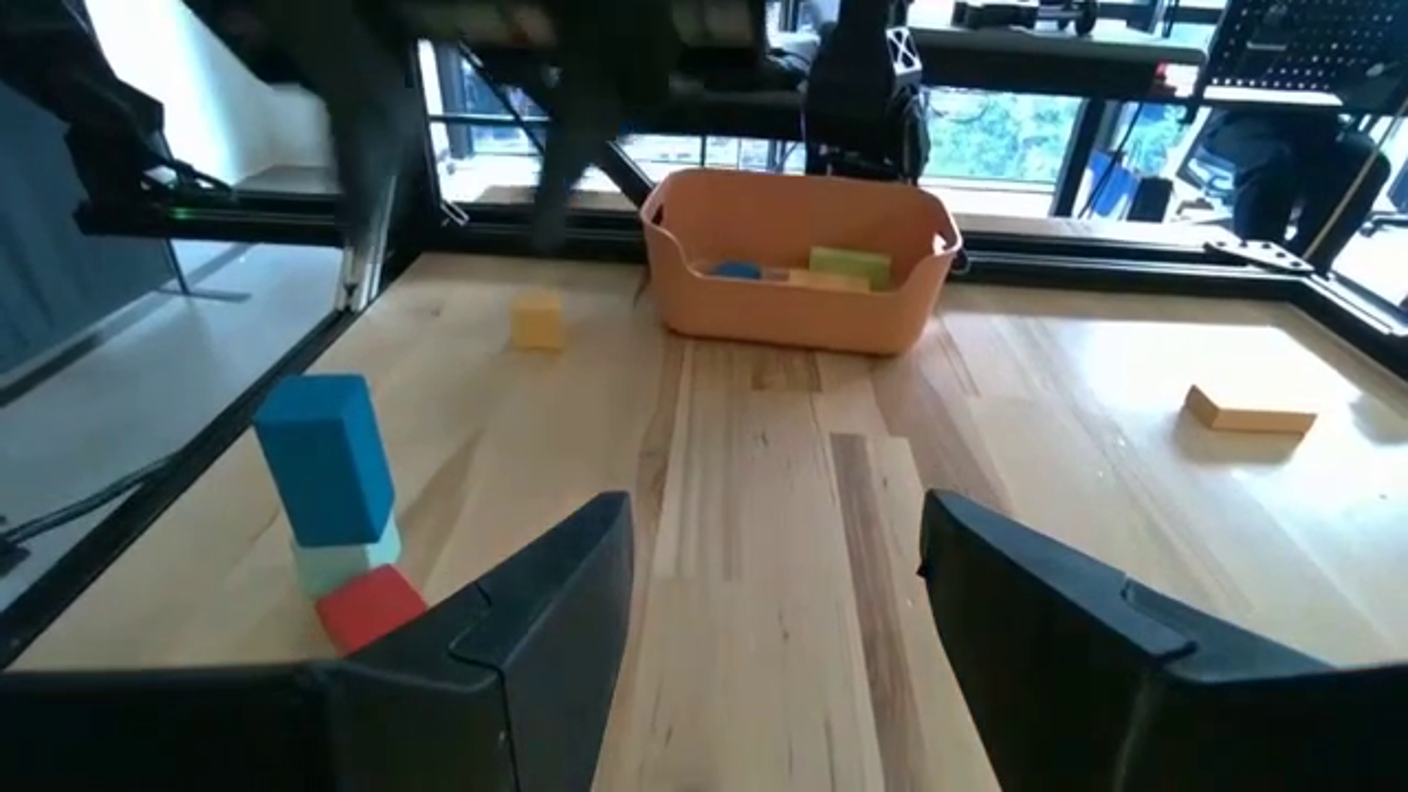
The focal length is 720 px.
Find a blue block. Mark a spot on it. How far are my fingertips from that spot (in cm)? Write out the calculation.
Where the fingertips would meet: pixel (787, 518), depth ≈ 10.9 cm
Blue block: pixel (315, 419), depth ≈ 24.3 cm
Forward = object depth − fingertip depth = 24.3 − 10.9 = 13.4 cm
Right of the fingertips ≈ -14.8 cm
Down from the fingertips ≈ -1.1 cm
Distance = √(forward² + right² + down²) = √(13.4² + (-14.8)² + (-1.1)²) = 20.0 cm
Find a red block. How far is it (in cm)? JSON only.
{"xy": [375, 603], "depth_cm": 27.2}
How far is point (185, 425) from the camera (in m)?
1.766
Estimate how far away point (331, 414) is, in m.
0.245
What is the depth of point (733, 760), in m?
0.243
